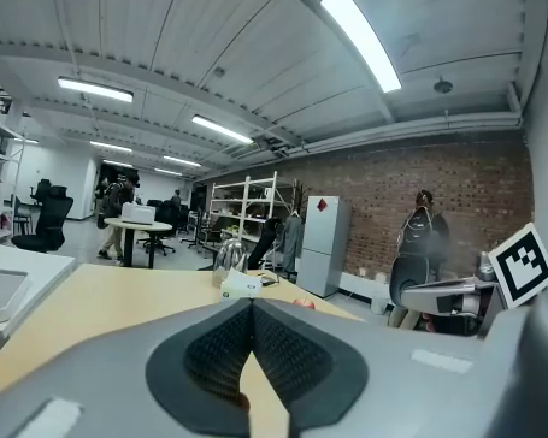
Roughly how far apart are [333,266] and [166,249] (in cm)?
348.0

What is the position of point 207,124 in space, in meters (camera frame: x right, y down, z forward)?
(-1.052, -1.555, 2.623)

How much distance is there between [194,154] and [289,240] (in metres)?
3.87

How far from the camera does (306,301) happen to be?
0.57 m

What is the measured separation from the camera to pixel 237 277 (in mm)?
655

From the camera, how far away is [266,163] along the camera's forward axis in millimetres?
4467

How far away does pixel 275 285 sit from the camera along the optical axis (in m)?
0.88

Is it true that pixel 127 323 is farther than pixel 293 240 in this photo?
No

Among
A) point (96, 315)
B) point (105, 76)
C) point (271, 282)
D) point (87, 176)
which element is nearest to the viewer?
point (96, 315)

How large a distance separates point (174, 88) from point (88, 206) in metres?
5.43

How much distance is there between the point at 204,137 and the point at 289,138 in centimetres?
214.0

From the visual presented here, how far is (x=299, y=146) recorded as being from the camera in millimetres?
3623

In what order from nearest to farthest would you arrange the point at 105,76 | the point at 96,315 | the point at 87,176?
1. the point at 96,315
2. the point at 105,76
3. the point at 87,176

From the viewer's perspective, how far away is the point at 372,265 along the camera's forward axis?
2.61m

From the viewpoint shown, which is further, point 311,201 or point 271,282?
point 311,201

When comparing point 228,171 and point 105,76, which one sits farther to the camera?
point 228,171

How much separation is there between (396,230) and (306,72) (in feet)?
7.93

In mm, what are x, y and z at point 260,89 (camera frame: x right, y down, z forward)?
(-144, -1828, 2229)

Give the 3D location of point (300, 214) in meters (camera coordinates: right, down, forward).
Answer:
(0.526, -0.083, 3.607)

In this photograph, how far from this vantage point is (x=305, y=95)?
229.3cm

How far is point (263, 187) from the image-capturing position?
4.16 m

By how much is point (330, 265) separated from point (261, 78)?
2716 mm

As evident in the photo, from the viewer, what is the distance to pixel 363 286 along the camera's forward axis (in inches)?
104.49
